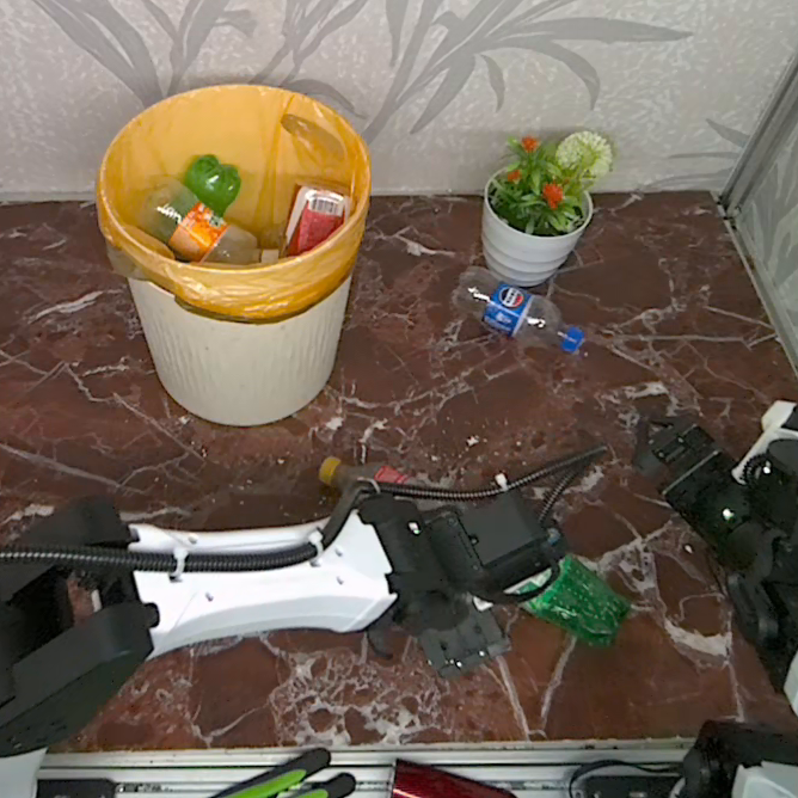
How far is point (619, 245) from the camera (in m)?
1.190
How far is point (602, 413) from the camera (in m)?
1.017
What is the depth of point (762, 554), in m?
0.675
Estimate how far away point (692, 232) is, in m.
1.200
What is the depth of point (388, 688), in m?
0.826
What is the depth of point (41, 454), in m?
0.985
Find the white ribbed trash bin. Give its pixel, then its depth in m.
(218, 369), 0.904 m
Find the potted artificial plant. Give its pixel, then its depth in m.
(538, 207), 1.036 m
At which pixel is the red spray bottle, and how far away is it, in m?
(428, 797), 0.728 m
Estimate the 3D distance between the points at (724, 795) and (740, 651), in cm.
22.4
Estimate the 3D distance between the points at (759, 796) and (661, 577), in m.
0.289
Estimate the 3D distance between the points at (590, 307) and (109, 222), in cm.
63.6
